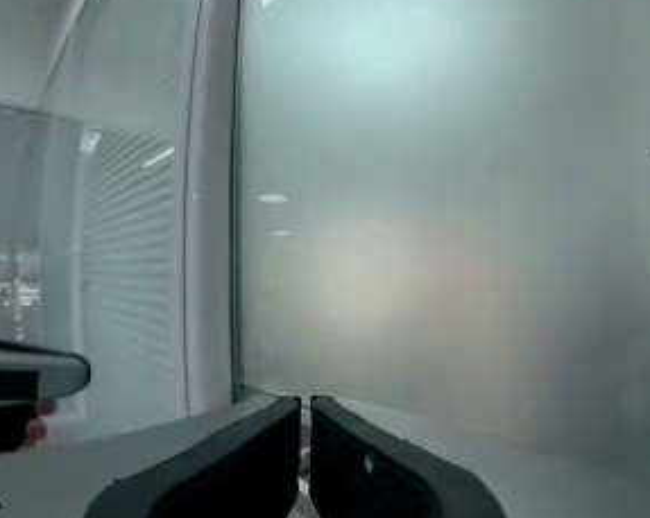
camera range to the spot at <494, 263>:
242 millimeters
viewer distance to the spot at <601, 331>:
196 millimeters
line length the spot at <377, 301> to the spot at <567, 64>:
242 millimeters
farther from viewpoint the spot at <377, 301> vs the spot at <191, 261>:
The spot at <191, 261>
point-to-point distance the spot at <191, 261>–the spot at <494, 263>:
317 millimeters
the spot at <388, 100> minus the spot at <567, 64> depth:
92 millimeters
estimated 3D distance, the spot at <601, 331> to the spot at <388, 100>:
250 millimeters
